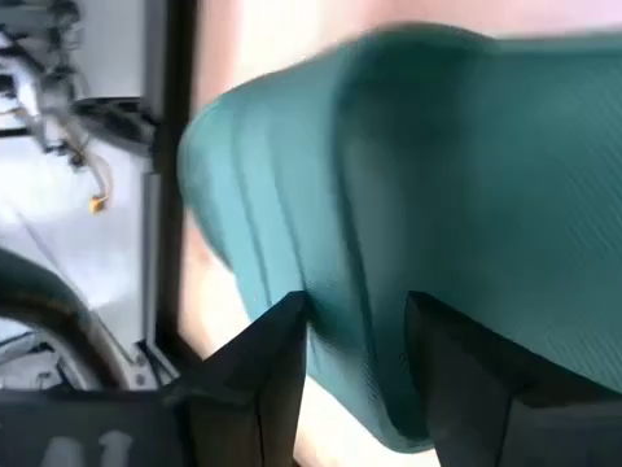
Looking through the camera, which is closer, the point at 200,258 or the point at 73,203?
the point at 200,258

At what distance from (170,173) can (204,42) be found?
72 millimetres

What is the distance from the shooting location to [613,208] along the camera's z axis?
0.089 m

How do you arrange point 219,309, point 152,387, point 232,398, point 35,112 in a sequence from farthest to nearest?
point 35,112
point 152,387
point 219,309
point 232,398

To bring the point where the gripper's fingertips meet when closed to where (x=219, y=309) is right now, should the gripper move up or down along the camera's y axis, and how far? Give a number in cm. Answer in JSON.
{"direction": "down", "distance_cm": 2.6}

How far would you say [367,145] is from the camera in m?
0.096

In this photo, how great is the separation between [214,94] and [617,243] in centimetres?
17.7

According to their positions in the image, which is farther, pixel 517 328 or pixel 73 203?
pixel 73 203

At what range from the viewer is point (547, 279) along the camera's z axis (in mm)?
100

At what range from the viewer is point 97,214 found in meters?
2.860

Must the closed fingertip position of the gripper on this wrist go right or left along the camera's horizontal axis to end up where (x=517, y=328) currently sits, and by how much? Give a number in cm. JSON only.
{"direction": "right", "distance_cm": 4.0}

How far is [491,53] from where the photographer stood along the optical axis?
98 mm

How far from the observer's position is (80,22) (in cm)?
239.4

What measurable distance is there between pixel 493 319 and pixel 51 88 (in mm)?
3409

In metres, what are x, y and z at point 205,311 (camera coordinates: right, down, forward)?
(-0.067, 0.050, 0.268)

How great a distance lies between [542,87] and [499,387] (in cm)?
6.9

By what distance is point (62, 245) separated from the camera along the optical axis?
11.076 feet

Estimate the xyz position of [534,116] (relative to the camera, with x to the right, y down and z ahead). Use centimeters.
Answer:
(5.2, -2.7, 9.5)

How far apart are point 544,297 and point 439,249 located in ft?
0.091

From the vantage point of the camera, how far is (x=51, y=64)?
2762 mm

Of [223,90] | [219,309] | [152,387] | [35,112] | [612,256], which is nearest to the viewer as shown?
[612,256]

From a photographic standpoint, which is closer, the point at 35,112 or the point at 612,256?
the point at 612,256

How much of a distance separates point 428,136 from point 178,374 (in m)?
0.241

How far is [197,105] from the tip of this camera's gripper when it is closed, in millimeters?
156

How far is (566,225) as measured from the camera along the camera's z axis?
0.095m

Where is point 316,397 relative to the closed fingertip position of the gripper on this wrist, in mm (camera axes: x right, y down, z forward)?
(-9, 63, 103)

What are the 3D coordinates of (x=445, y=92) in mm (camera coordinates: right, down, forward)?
(32, -34, 100)
